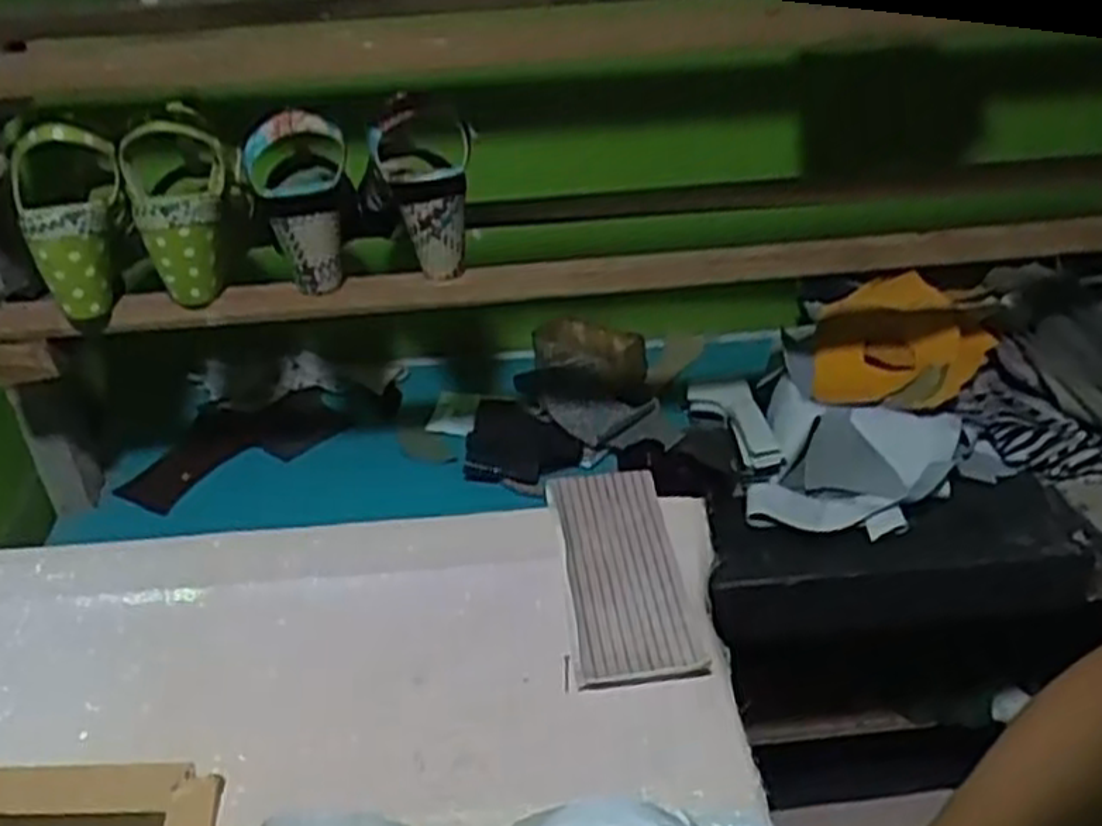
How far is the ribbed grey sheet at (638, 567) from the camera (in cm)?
68.1
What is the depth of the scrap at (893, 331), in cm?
99.3
